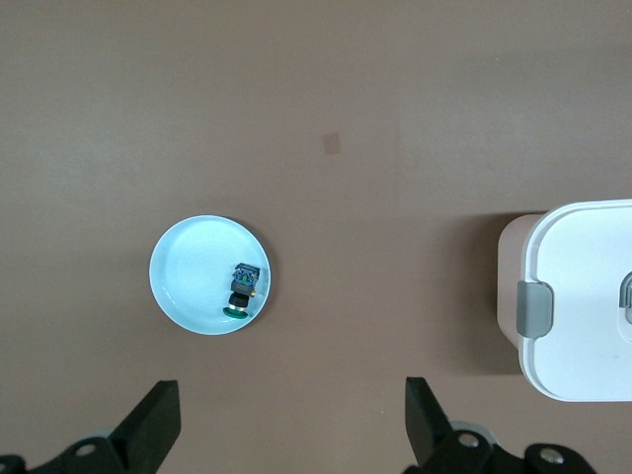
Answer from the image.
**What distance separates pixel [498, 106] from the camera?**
Roughly 0.545 m from the viewpoint.

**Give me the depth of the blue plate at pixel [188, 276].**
Depth: 0.592 m.

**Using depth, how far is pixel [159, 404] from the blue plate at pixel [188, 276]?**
About 0.484 m apart.

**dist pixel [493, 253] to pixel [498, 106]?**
Around 0.214 m, point to point.

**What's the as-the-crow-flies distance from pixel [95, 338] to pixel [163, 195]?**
Estimated: 0.262 m.

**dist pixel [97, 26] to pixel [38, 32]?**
I'd say 0.088 m.

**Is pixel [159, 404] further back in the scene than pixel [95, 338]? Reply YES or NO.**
NO

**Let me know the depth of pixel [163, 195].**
Depth: 0.579 m.

